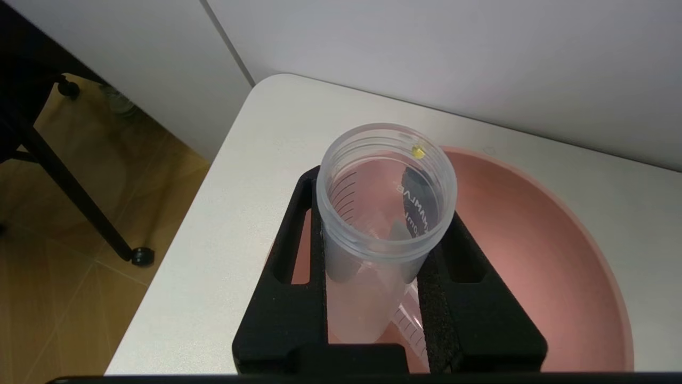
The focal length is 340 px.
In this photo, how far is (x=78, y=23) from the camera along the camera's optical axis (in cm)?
29.0

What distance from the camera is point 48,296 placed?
1.075m

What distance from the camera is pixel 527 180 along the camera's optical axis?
153 millimetres

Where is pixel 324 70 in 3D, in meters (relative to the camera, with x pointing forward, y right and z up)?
(0.256, -0.010, 0.088)

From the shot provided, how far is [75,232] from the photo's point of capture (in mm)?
1139

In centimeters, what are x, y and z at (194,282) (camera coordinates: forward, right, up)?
(23.9, -10.0, -6.5)

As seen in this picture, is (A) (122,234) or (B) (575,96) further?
(A) (122,234)

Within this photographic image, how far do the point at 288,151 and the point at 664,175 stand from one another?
9.83 inches

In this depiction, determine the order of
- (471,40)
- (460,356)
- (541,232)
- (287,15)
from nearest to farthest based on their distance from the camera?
(460,356) → (541,232) → (471,40) → (287,15)

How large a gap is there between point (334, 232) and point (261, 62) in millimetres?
223

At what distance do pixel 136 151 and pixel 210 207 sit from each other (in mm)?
1149

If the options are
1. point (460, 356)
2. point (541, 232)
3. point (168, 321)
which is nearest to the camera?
point (460, 356)

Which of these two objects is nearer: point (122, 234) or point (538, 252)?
point (538, 252)

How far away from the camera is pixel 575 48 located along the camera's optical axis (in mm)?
163

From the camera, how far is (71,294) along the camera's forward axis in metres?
1.066

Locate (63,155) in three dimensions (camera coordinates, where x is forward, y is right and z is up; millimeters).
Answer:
(1256, -1013, 125)

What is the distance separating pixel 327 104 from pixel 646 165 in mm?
219

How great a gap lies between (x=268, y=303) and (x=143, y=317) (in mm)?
214

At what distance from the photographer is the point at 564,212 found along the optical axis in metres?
0.146

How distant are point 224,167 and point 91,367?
1.092 m

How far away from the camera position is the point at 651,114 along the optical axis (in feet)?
0.606

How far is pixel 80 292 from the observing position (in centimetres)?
106.4

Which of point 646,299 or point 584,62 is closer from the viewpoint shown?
point 584,62
